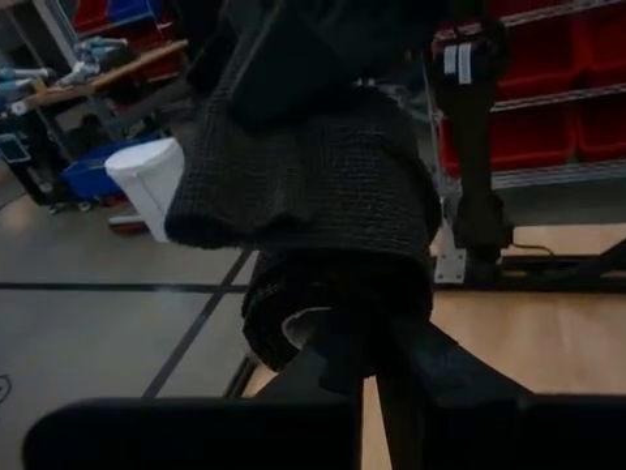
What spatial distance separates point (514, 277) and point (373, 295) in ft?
2.291

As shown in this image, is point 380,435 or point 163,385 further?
point 163,385

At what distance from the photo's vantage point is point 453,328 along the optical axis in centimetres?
67.1

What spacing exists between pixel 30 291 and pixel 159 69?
7.798 feet

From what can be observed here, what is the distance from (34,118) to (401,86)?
3015 millimetres

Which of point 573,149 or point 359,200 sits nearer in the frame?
point 359,200

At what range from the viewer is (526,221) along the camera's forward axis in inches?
74.38

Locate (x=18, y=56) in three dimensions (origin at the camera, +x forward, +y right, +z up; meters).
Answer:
(5.687, -3.859, 2.339)

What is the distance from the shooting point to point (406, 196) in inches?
4.01

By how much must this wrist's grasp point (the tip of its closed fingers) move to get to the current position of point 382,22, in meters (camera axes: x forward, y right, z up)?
(0.018, 0.006, 0.084)

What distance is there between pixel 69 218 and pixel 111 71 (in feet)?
4.627

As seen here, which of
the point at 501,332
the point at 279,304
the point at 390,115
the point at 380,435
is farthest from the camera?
the point at 501,332

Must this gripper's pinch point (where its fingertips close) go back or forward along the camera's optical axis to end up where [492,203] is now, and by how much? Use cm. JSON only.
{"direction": "forward", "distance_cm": 48.5}

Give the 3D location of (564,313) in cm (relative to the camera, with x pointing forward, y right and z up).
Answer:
(63.1, 38.8, -12.2)

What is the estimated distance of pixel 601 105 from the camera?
1.819 meters

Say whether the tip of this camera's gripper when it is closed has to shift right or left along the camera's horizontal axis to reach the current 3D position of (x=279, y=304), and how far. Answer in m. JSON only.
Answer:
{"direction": "left", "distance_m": 0.022}

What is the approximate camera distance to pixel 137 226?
10.705ft

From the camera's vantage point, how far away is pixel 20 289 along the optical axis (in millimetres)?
3076

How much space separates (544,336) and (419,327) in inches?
24.98

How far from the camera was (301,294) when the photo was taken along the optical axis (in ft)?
0.304

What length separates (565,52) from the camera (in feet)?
5.510

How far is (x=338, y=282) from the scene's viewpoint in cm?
9.2

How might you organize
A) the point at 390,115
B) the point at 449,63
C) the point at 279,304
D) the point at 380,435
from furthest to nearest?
the point at 380,435 → the point at 449,63 → the point at 390,115 → the point at 279,304

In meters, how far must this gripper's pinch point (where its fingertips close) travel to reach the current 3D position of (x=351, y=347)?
0.038

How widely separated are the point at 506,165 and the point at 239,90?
6.739 feet

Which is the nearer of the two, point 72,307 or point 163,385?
point 163,385

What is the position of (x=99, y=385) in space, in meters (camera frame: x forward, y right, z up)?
(2.032, -1.013, -0.717)
